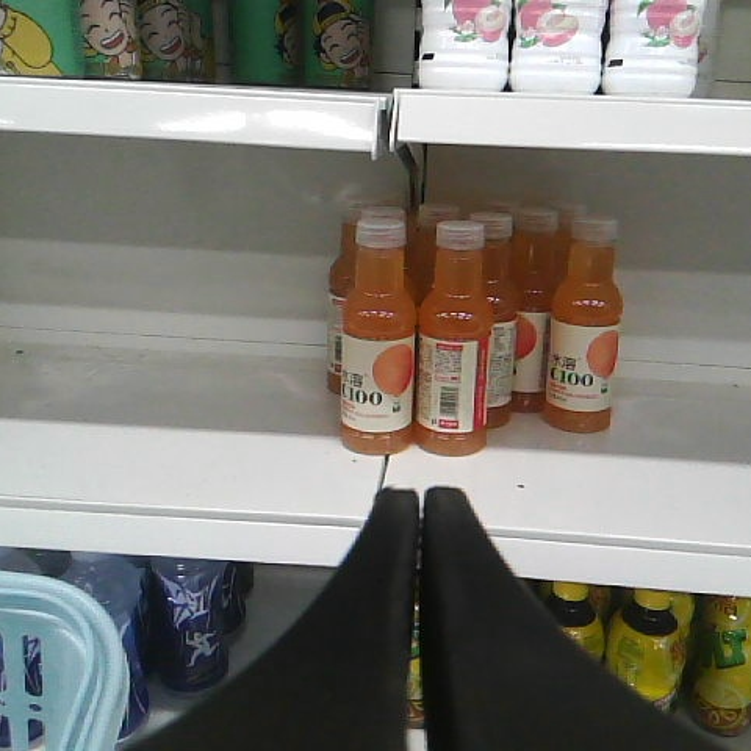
Move the end effector until it points at the basket at [33, 637] — how far in each direction, sideways and vertical? [m] Round it. Number only. Use signs: + is right and up.
=> (-0.17, -0.17)
the depth at the basket at [33, 637]? [m] Round it. Number only.
=> 0.34
